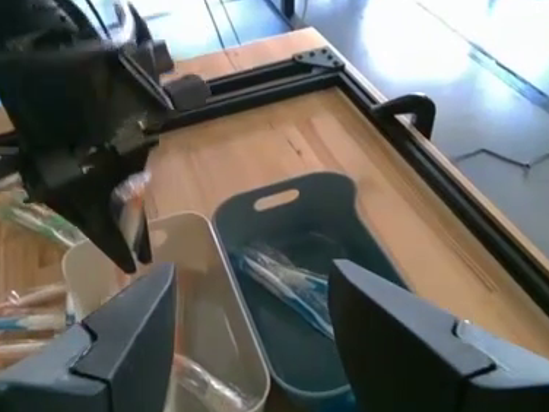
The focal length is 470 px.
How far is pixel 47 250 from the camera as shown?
1.661ft

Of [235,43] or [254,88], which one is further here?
[235,43]

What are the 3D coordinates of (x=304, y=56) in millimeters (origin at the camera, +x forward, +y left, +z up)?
(727, -43, 229)

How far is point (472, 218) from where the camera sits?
1.693 feet

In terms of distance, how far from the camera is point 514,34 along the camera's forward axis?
2422 millimetres

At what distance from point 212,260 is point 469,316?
240mm

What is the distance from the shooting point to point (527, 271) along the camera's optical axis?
46.9 cm

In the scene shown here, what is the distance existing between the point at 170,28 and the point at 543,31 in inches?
74.18

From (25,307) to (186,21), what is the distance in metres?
2.459

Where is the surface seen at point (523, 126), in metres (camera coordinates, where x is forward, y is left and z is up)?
(1.948, -0.954, 0.310)

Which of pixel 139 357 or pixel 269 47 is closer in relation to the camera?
pixel 139 357

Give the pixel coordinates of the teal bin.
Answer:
(301, 263)

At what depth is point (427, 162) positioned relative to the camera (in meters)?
0.576

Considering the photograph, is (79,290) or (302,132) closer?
(79,290)

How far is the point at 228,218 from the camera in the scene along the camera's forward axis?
452 millimetres

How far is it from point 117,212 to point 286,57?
54.1 centimetres

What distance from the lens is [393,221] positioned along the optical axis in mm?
532

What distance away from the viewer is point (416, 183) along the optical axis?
56.9cm
